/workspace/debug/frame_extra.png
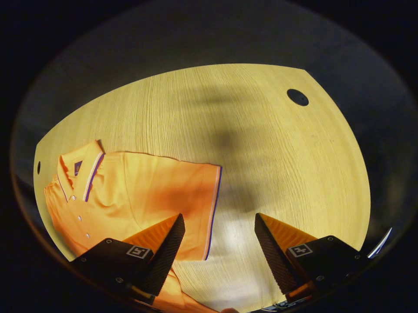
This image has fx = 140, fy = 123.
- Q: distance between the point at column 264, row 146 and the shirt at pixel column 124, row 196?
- 22 cm
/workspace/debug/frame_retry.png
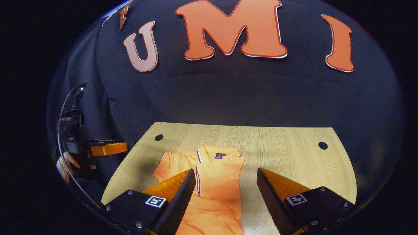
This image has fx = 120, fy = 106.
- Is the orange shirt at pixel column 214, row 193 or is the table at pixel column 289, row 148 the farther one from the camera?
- the table
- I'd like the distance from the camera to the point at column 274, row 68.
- 34 cm
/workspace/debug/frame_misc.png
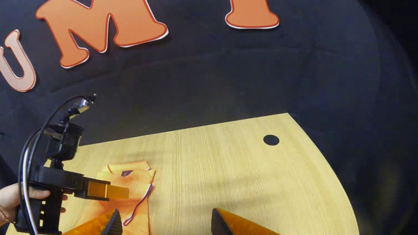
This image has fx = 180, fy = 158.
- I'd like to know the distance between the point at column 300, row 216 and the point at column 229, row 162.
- 27 cm
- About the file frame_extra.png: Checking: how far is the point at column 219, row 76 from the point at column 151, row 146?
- 20 cm
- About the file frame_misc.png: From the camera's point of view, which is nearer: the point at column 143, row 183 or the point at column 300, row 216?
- the point at column 300, row 216
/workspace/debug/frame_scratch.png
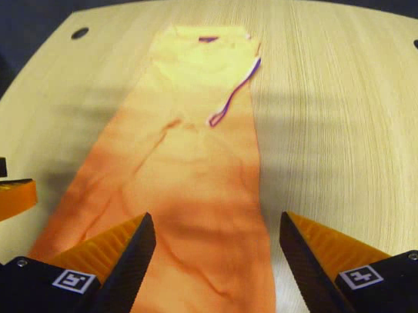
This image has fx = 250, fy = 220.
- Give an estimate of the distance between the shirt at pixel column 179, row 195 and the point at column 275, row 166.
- 12 cm
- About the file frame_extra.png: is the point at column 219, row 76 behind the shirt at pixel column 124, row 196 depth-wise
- yes
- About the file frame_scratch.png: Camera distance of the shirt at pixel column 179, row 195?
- 28 cm
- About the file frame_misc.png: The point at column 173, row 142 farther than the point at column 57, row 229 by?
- 47 cm
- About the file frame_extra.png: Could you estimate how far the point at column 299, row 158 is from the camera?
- 18 cm
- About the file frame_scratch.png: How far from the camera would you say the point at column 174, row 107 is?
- 35 cm
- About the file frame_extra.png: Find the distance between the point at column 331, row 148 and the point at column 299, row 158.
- 9 cm
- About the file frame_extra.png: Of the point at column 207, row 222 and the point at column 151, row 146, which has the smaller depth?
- the point at column 207, row 222
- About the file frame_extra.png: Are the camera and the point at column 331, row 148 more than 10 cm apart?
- yes
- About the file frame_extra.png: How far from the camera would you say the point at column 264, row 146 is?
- 19 cm
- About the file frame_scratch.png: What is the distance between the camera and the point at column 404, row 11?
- 36 cm
